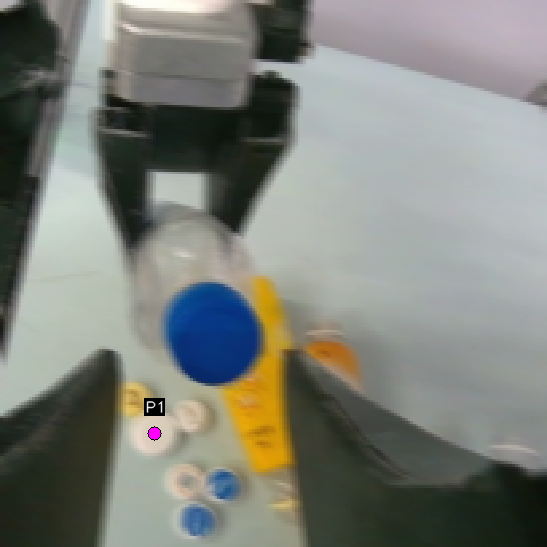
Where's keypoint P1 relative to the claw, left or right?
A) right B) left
B
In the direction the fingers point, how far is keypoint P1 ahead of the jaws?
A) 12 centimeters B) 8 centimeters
A
